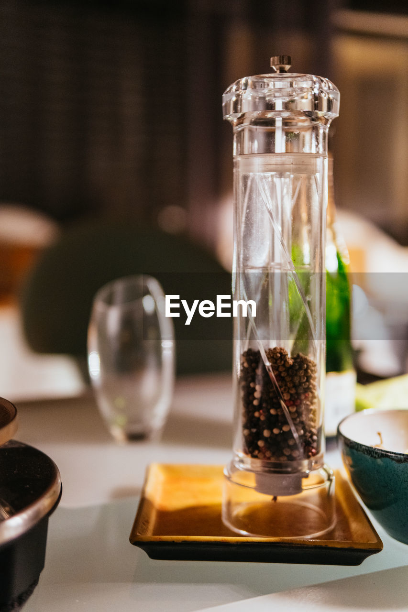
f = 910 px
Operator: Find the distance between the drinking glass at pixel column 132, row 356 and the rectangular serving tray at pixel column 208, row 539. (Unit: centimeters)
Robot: 19.4 cm
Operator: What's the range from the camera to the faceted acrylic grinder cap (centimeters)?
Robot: 44.7 cm
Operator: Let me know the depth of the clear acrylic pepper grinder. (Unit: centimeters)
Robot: 46.9 cm
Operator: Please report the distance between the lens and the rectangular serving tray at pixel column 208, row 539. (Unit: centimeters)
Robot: 43.9 cm
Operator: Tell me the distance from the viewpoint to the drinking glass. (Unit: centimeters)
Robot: 61.0 cm
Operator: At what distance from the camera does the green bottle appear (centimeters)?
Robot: 61.9 cm
